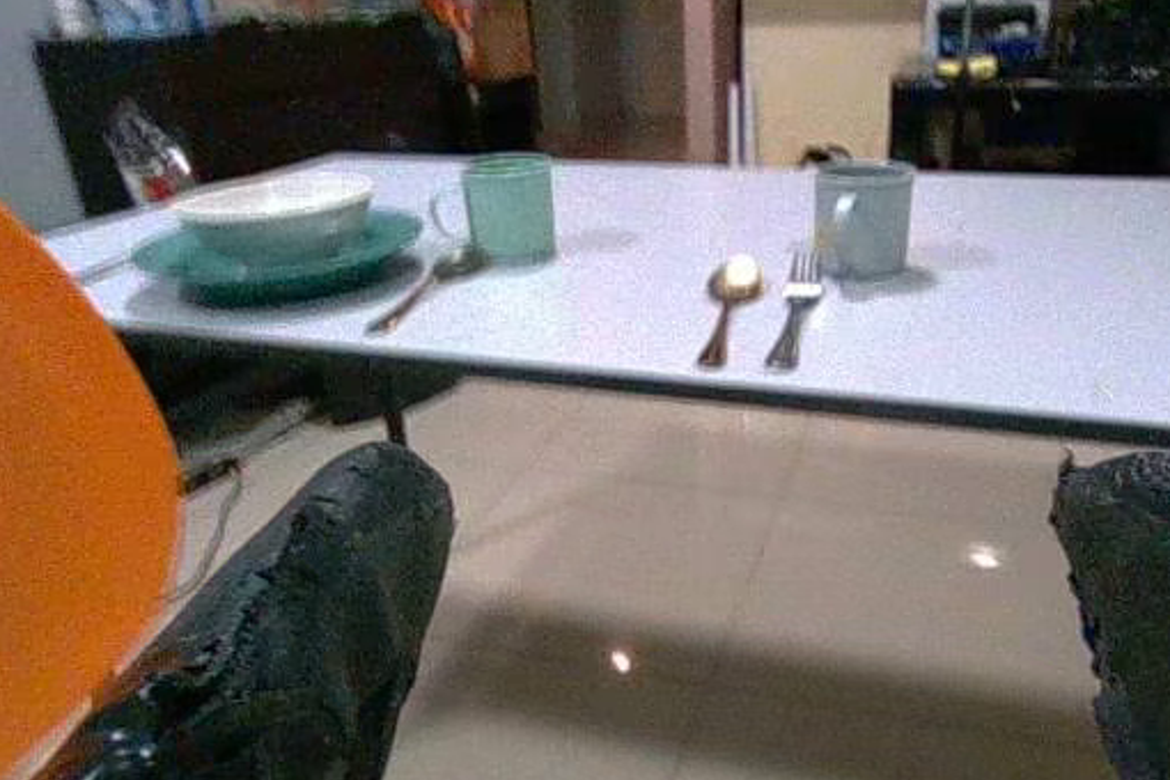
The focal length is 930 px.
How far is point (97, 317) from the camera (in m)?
0.29
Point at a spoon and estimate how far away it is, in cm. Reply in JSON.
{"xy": [735, 294], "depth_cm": 68.2}
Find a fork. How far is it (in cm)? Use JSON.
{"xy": [794, 303], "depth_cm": 67.1}
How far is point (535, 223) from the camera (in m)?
0.79
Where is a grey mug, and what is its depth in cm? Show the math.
Location: (868, 219)
Edge pixels: (814, 219), (908, 225)
Span in pixels = √((908 − 814)² + (225 − 219)²) = 94 px
Actual span ≈ 7.1 cm
Distance from the camera = focal length × actual span ÷ span in pixels = 930 × 7.1 ÷ 94 = 70.2 cm
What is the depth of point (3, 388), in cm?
26.8
